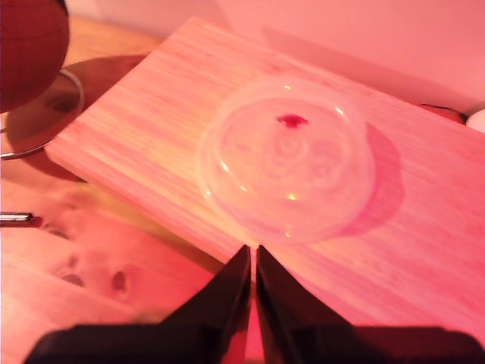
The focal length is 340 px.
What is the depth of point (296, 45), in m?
0.60
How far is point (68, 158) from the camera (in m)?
0.37
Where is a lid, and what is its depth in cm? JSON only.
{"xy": [286, 159], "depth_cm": 35.7}
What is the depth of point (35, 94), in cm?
47.6
